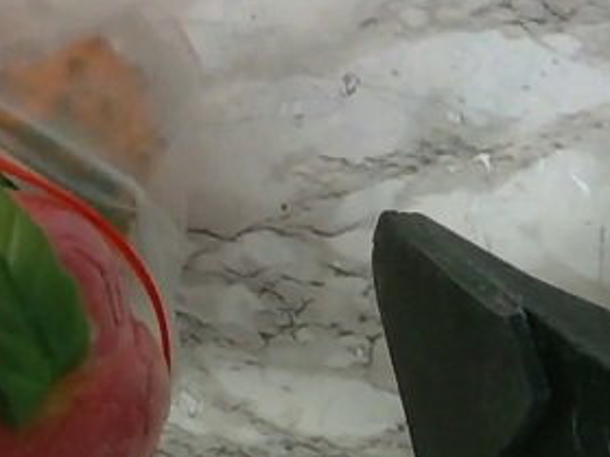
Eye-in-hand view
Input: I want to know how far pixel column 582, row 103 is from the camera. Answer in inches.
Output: 13.2 in or so.
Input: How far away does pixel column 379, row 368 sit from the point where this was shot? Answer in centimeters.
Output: Maybe 35.2 cm.
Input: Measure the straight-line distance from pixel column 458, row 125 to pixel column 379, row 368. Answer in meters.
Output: Around 0.099 m, point to point.
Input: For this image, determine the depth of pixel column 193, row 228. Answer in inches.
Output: Estimated at 13.9 in.
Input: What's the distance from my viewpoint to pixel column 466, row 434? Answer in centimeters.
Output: Maybe 11.6 cm.
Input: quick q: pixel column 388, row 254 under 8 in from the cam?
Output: Yes
